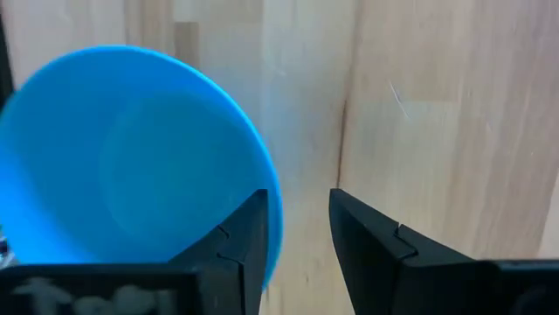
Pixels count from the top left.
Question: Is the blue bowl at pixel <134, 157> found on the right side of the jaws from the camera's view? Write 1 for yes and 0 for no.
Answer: 0

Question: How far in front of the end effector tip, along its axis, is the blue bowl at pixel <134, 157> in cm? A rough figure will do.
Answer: 4 cm

